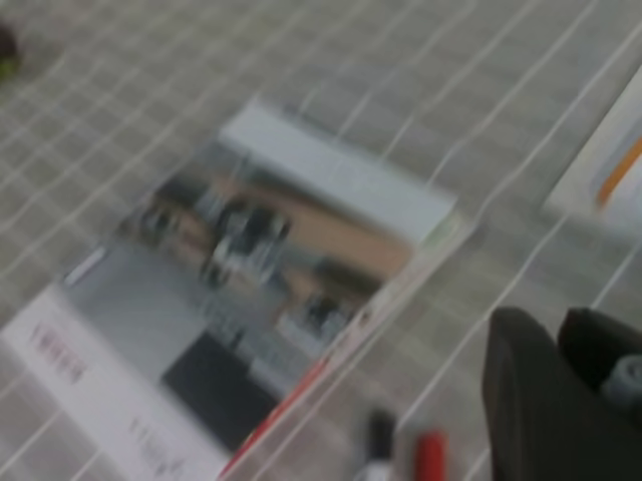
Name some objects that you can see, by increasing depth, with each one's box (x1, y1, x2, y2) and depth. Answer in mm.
- red marker: [414, 431, 447, 481], 369 mm
- cardboard product box: [2, 102, 470, 481], 458 mm

